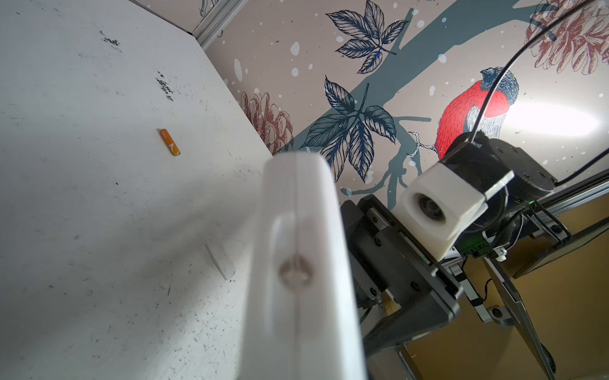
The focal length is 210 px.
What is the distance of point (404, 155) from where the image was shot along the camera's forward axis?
26.33 inches

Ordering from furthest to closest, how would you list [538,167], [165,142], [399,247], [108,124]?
[165,142] > [108,124] > [538,167] > [399,247]

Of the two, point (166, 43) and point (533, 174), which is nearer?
point (533, 174)

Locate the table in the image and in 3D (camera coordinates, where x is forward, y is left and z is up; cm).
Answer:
[83, 214], at (20.7, 21.4, -2.7)

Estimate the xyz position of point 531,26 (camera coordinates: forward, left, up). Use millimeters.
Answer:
(525, -561, 365)

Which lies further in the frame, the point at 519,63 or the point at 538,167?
the point at 519,63

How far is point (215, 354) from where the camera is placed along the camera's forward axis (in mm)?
243

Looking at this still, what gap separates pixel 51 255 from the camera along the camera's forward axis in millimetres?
177

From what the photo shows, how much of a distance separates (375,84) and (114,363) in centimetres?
72.1

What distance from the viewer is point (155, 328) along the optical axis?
0.209m

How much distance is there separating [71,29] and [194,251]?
34.7 cm

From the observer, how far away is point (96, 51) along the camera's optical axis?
0.323 meters

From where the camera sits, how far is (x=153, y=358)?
0.196 m

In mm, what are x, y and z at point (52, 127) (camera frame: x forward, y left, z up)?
(223, 262, 57)

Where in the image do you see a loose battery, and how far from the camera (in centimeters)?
(170,141), 34.3 centimeters

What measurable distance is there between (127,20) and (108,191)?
389 millimetres

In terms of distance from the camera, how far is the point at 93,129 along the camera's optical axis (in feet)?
0.846

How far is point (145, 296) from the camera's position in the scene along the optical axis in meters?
0.216

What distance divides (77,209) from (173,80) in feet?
1.122
